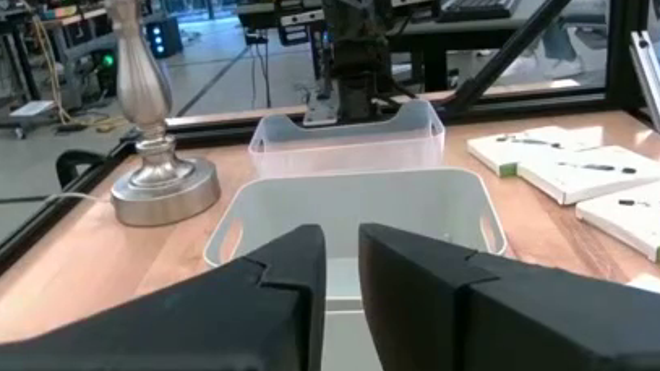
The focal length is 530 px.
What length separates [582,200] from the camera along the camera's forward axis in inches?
20.47

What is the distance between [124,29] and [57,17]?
4091 mm

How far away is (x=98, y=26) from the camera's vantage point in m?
4.531

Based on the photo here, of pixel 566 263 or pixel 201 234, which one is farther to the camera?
pixel 201 234

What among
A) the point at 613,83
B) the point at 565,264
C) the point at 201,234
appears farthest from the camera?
the point at 613,83

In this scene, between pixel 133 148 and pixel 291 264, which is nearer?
pixel 291 264

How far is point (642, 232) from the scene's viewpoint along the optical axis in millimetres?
436

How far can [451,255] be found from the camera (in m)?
0.078

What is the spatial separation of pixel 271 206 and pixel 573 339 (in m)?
0.411

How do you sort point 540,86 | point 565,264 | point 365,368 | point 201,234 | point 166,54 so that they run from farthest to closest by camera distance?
point 166,54, point 540,86, point 201,234, point 565,264, point 365,368

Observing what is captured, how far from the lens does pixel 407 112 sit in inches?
24.83

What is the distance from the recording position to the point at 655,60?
26.57 inches

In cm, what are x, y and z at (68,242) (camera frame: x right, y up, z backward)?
(-28.6, -6.2, -55.5)

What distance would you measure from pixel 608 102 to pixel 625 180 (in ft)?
0.852

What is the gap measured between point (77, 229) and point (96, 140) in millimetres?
3135

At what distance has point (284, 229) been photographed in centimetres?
45.9

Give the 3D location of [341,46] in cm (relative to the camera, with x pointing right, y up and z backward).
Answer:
(1.5, 19.7, -73.6)

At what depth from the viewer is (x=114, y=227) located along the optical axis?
57.7cm

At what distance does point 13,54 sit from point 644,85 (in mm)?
4234

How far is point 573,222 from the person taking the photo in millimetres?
492

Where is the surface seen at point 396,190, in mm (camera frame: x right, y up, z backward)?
(54, -3, -446)

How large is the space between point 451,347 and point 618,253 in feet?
1.426

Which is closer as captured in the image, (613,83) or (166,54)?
(613,83)
